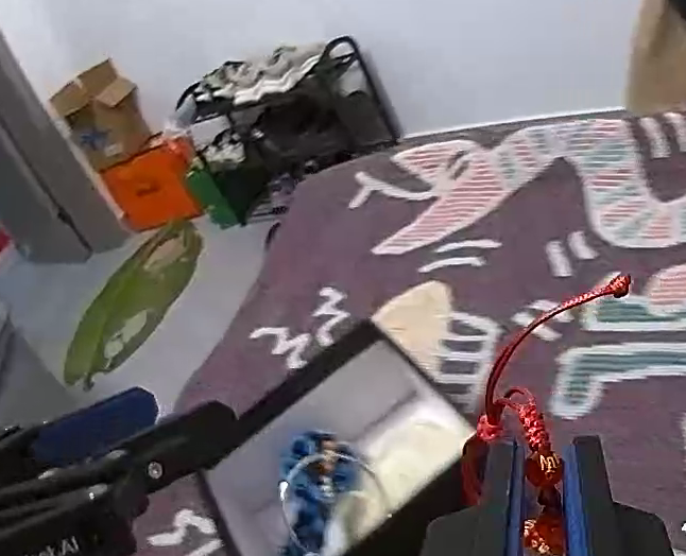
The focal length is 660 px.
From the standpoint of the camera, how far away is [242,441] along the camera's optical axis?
314 mm

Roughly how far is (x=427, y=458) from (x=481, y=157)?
0.804 ft

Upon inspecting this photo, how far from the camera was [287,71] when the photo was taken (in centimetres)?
183.9

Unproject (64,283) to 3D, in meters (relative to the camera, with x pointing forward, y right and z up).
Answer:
(2.854, -1.314, -0.019)

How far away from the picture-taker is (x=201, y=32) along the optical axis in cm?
210.6

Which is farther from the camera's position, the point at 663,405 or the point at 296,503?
the point at 296,503

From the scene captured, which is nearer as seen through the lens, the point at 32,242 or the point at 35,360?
the point at 35,360

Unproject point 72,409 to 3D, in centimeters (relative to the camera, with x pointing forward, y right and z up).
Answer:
(157.8, -72.0, -32.1)

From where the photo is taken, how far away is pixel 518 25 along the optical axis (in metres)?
1.643

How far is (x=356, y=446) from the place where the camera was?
32.3 cm

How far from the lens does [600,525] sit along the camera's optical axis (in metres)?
0.084

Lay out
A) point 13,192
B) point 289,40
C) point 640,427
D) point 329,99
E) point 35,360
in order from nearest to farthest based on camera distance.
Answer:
point 640,427
point 35,360
point 329,99
point 289,40
point 13,192

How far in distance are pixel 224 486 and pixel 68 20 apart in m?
2.531

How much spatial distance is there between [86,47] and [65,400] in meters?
1.484

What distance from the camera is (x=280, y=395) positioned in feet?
1.032

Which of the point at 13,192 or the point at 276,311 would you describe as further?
the point at 13,192

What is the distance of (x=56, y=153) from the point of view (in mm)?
2585

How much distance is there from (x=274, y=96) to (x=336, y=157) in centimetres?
27.0

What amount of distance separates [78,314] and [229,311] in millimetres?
930

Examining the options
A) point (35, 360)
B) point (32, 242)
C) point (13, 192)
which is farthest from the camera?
point (32, 242)

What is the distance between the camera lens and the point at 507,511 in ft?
0.307

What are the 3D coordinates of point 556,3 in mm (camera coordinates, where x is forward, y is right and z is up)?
(1546, 523, 729)

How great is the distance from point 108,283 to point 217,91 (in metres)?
1.034
